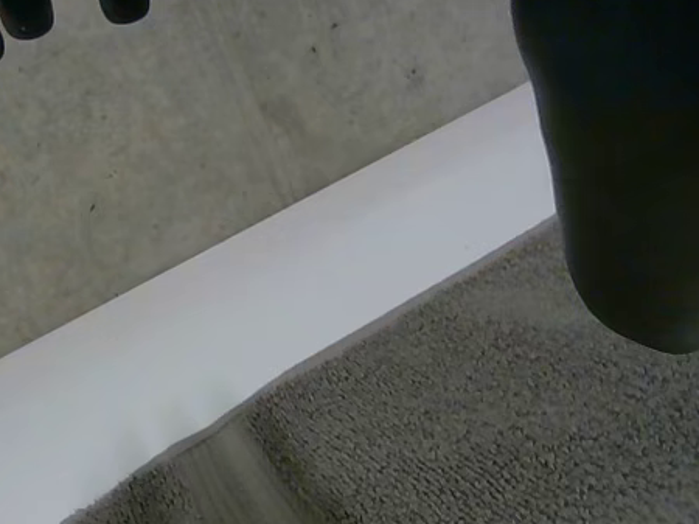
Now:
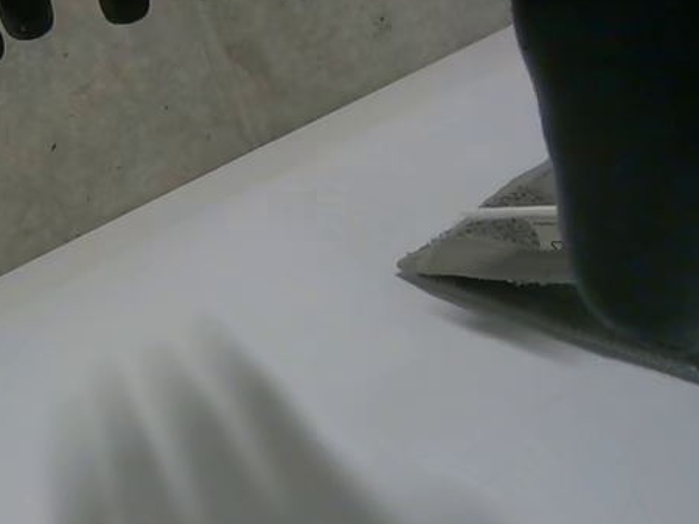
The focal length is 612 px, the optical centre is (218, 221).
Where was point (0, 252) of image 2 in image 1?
[41, 312]
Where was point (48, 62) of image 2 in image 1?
[88, 126]
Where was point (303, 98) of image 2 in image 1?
[338, 152]
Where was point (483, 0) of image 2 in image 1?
[514, 50]
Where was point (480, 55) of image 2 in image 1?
[515, 106]
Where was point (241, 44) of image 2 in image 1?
[275, 101]
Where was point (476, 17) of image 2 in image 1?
[507, 67]
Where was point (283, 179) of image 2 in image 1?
[324, 240]
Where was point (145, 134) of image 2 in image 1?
[182, 192]
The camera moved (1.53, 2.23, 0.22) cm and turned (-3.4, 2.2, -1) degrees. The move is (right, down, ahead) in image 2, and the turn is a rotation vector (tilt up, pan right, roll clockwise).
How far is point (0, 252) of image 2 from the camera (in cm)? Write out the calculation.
In image 1: (41, 312)
Lens distortion: small
Without the rotation = (41, 312) rotated by (3.4, -2.2, 1) degrees = (15, 273)
Disparity in y = 273 - 252 = 21 px
Pixels from centre = 273 - 221 = 52 px
Depth = (focal length * move down - pixels from centre * move ahead) / disparity = (612 * 2.23 - 52 * 0.22) / 21 = (1364.76 - 11.44) / 21 = 1353.32 / 21 = 64.4 cm
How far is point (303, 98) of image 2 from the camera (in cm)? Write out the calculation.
In image 1: (338, 152)
Lens distortion: small
Without the rotation = (338, 152) rotated by (3.4, -2.2, 1) degrees = (316, 117)
Disparity in y = 117 - 98 = 19 px
Pixels from centre = 117 - 221 = -104 px
Depth = (focal length * move down - pixels from centre * move ahead) / disparity = (612 * 2.23 - (-104) * 0.22) / 19 = (1364.76 - (-22.88)) / 19 = 1387.64 / 19 = 73.0 cm
